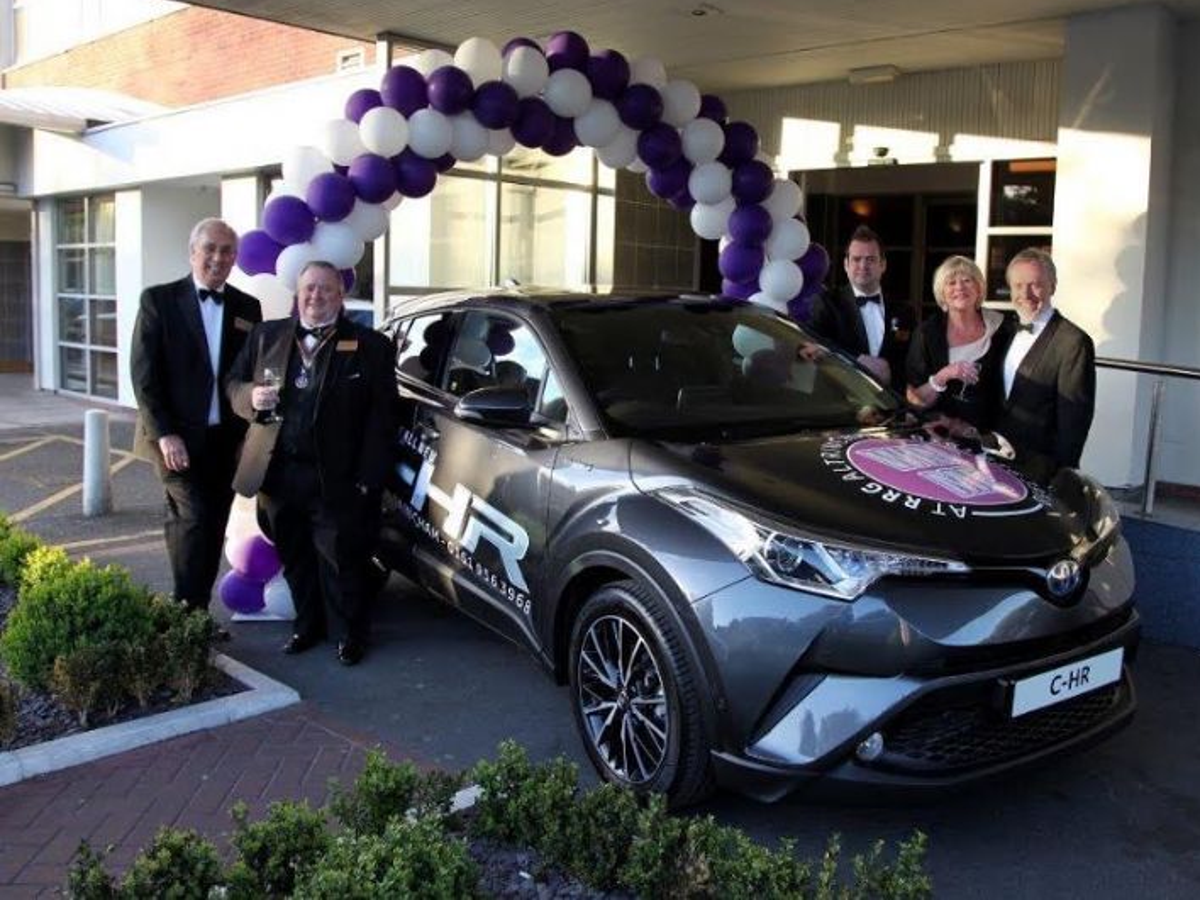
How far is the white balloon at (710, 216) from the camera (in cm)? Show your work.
Endpoints: (690, 211), (733, 211)
True size ≈ 26.5 cm
Apparent size = 733 - 690 = 43 px
Focal length ≈ 1170 px
Distance = focal length · true size / apparent size = 1170 · 26.5 / 43 = 721.0 cm
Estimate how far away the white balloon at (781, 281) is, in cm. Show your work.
Endpoints: (758, 281), (803, 281)
True size ≈ 27.3 cm
Apparent size = 803 - 758 = 45 px
Distance = focal length · true size / apparent size = 1170 · 27.3 / 45 = 709.8 cm
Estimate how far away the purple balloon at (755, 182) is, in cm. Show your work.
Endpoints: (753, 159), (753, 204)
True size ≈ 27.4 cm
Apparent size = 204 - 159 = 45 px
Distance = focal length · true size / apparent size = 1170 · 27.4 / 45 = 712.4 cm
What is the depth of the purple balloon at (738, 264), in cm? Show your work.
Endpoints: (718, 262), (763, 262)
True size ≈ 27.4 cm
Apparent size = 763 - 718 = 45 px
Distance = focal length · true size / apparent size = 1170 · 27.4 / 45 = 712.4 cm
